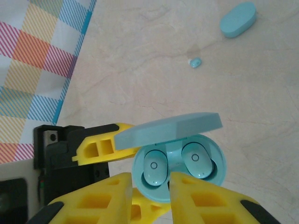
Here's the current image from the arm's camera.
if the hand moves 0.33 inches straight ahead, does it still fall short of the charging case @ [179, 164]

yes

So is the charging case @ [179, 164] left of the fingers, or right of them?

Right!

